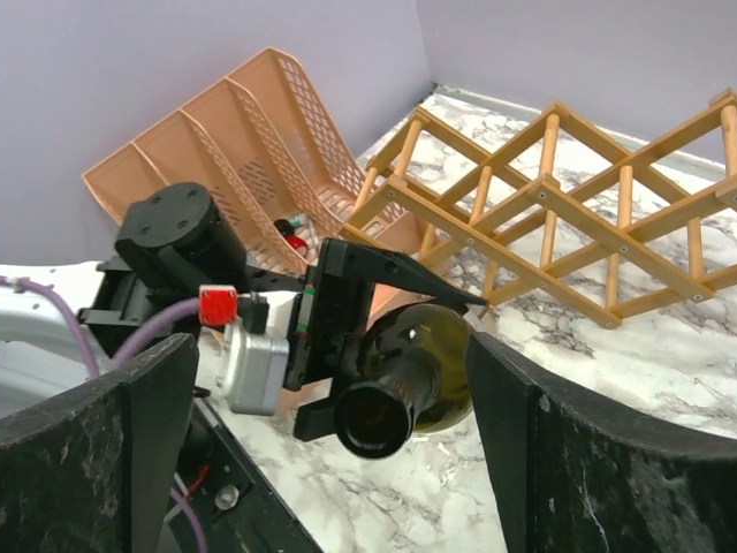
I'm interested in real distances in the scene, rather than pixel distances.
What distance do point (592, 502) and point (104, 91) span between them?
75.0 centimetres

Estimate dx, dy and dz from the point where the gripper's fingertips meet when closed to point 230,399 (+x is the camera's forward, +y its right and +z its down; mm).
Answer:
(99, -59, 42)

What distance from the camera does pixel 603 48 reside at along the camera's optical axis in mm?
728

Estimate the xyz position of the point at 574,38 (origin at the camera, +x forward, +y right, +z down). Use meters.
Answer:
(0.752, 0.306, -0.354)

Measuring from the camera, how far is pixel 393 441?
0.601ft

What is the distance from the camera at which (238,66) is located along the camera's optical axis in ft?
2.498

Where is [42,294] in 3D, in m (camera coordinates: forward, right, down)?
(0.369, -0.249, 0.014)

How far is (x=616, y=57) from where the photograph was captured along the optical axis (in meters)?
0.724

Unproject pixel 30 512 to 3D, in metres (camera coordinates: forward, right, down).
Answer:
(0.070, -0.049, 0.034)

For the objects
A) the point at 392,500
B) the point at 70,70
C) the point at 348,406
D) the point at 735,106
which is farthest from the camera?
the point at 70,70

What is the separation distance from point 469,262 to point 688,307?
27.4cm

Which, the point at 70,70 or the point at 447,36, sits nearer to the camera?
the point at 70,70

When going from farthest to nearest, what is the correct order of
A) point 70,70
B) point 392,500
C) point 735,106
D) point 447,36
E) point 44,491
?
point 447,36
point 70,70
point 392,500
point 735,106
point 44,491

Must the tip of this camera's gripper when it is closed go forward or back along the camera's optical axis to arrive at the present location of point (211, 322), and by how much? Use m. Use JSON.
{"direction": "forward", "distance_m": 0.103}

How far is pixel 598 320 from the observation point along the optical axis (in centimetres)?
61.0

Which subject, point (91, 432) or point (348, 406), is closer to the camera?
point (91, 432)

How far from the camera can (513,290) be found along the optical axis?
0.625 metres

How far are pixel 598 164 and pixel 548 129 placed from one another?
12.32 inches

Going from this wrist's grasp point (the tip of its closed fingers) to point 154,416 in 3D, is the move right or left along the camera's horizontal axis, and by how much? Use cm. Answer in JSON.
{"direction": "left", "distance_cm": 3.9}

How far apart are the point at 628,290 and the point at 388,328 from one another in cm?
47.6

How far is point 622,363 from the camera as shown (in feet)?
1.927

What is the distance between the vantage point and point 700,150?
73.0 centimetres

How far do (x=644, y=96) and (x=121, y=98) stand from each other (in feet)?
2.434

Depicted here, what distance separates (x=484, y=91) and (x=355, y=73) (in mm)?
252

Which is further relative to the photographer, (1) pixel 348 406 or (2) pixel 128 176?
(2) pixel 128 176

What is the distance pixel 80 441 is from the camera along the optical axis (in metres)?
0.083

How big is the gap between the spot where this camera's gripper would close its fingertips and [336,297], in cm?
16.5
